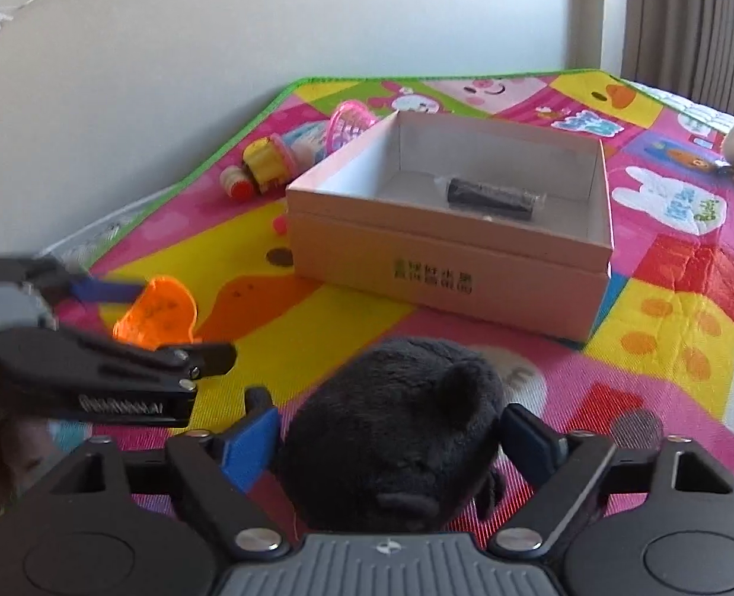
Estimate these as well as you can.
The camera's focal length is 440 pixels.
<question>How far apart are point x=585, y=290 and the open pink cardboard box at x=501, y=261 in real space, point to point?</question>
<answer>That's roughly 4.8 cm.</answer>
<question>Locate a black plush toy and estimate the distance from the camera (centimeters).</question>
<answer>x=401, y=427, 11.2 cm</answer>
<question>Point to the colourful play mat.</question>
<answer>x=679, y=286</answer>
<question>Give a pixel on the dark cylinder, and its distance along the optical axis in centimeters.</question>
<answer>x=492, y=194, 34.7 cm</answer>
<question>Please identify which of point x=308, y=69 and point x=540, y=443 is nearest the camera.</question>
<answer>Point x=540, y=443 is in front.</answer>
